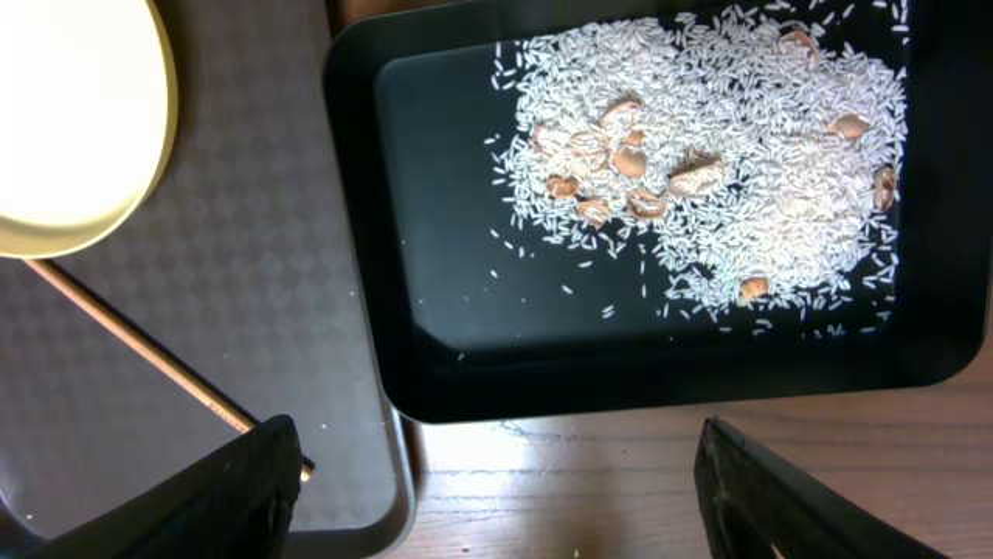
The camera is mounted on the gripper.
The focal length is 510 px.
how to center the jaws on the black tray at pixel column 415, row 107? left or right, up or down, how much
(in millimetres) left 39 millimeters, up 44 millimeters
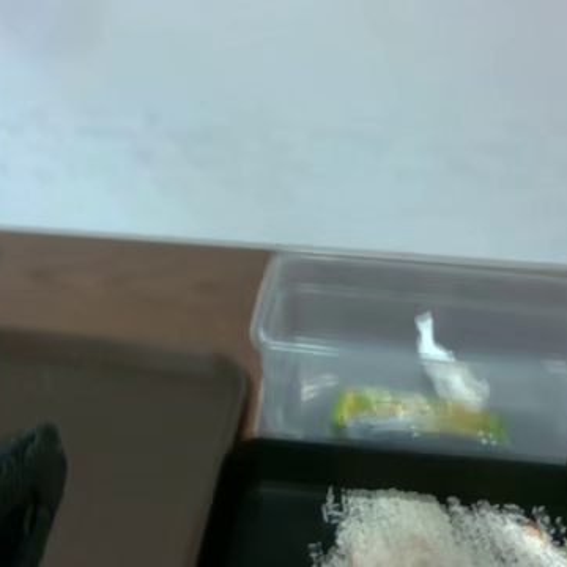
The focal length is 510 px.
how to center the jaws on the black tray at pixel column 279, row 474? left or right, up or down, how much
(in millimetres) left 22 millimeters, down 203 millimeters
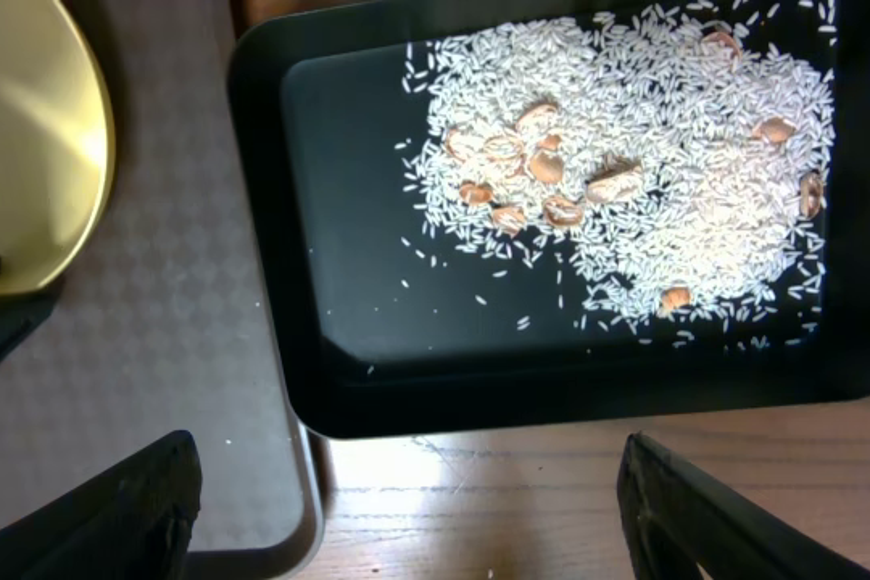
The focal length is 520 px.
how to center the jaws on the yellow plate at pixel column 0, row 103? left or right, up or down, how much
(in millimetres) left 205 millimeters, up 47 millimeters
